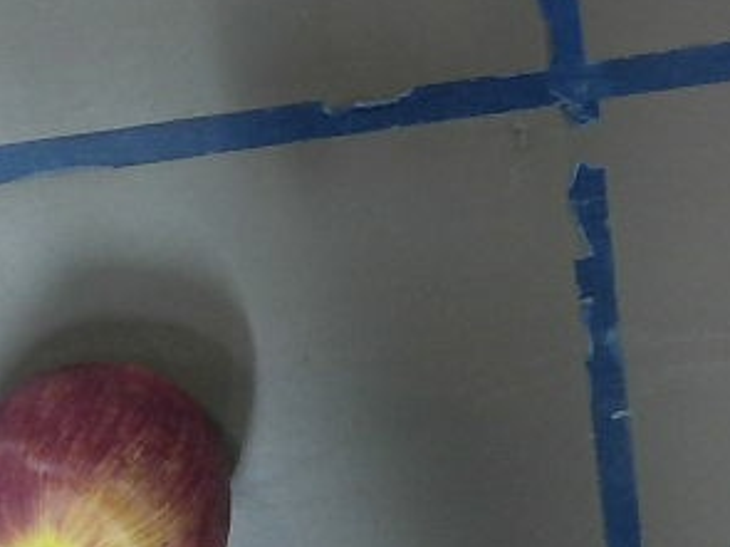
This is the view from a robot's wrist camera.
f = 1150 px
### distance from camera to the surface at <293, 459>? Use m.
0.32 m.

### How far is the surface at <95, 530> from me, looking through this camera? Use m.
0.25 m.

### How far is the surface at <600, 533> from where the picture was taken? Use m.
0.33 m.

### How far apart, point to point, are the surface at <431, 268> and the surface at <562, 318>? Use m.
0.04 m.

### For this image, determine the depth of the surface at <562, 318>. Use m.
0.31 m.

